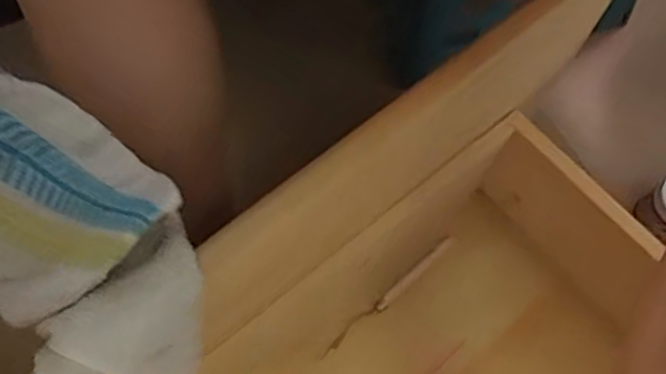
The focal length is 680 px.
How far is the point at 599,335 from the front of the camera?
0.614 m

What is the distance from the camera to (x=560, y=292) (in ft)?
2.047

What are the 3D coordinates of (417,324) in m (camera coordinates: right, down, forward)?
(0.074, 0.122, 0.609)

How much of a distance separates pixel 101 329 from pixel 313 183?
0.133m

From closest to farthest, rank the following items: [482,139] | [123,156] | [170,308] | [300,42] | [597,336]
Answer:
[123,156], [170,308], [482,139], [597,336], [300,42]

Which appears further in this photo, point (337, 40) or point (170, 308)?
point (337, 40)

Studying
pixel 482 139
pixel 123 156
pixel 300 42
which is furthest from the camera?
pixel 300 42

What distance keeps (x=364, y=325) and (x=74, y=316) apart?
12.64 inches

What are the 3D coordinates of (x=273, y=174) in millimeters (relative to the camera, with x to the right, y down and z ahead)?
(-76, -15, 854)

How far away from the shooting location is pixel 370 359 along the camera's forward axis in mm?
595

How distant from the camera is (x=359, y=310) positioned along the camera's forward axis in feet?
1.993

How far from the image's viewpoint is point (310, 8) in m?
0.840

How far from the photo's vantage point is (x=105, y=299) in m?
0.332

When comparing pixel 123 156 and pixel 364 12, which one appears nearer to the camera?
pixel 123 156

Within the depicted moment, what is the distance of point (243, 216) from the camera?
1.174 ft

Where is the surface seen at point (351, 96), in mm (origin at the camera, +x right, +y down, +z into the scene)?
(23, -115, 871)

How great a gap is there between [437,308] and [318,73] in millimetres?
368

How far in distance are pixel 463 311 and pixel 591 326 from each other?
0.114m

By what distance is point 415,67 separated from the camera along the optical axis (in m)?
0.698

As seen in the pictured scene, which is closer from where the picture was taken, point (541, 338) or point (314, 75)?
point (541, 338)

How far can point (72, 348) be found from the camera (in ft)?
1.047

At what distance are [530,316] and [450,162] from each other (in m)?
0.173

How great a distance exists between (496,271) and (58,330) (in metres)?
0.412
